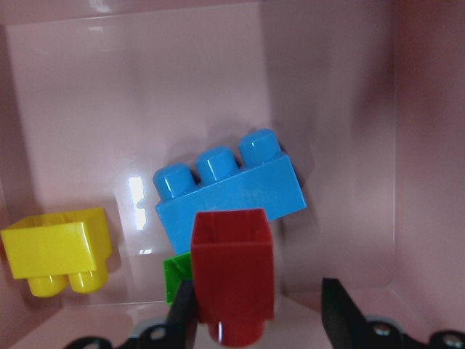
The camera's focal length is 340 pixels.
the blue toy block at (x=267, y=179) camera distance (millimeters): 222
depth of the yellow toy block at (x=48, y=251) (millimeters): 236
